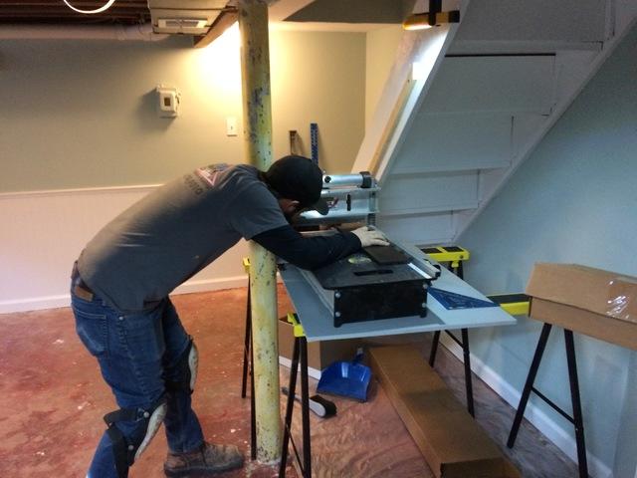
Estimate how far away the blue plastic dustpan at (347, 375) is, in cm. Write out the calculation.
Edges: (318, 380), (371, 380)
Actual size: about 26.4 cm
Size in pixels = 371 - 318 = 53 px
Focal length: about 500 px
Distance = focal length * actual size / size in pixels = 500 * 26.4 / 53 = 249.1 cm
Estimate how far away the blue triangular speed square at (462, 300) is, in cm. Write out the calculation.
Edges: (427, 288), (498, 305)
Actual size: about 22.9 cm
Size in pixels = sqrt((498 - 427)^2 + (305 - 288)^2) = 73 px
Distance = focal length * actual size / size in pixels = 500 * 22.9 / 73 = 156.8 cm
